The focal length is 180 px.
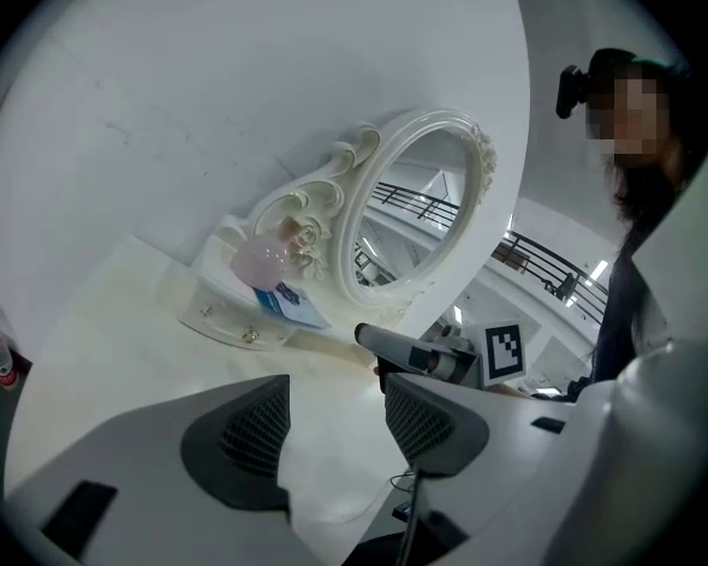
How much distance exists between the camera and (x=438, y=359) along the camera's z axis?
16.4 cm

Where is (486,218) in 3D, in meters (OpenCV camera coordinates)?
(0.605, -0.296, 0.707)

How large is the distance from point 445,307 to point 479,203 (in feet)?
2.270

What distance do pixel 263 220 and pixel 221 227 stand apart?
6.9 centimetres

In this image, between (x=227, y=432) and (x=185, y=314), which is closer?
(x=227, y=432)

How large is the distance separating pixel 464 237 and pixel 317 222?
615 millimetres

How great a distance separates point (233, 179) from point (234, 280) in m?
0.188

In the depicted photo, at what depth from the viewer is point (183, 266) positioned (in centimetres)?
24.2

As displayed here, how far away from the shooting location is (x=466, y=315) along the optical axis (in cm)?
422.4

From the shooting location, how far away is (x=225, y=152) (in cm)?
21.6

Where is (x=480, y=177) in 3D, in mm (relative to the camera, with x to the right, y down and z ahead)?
(439, -365, 510)

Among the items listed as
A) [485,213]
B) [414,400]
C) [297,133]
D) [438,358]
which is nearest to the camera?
[414,400]

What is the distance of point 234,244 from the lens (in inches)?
10.06

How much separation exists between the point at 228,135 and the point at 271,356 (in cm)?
37.5

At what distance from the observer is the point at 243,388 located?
0.218 feet

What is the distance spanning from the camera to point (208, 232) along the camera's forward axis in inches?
10.29

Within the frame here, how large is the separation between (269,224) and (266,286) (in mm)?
113

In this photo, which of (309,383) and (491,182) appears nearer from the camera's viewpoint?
(309,383)

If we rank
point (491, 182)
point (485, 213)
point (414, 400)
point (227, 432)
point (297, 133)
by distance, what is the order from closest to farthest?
point (227, 432) → point (414, 400) → point (297, 133) → point (491, 182) → point (485, 213)

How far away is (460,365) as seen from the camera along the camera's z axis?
16.2 centimetres

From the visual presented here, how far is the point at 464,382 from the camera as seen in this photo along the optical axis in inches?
5.83

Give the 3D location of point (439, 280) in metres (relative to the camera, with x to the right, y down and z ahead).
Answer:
(0.369, -0.011, 0.748)

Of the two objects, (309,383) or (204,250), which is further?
(309,383)
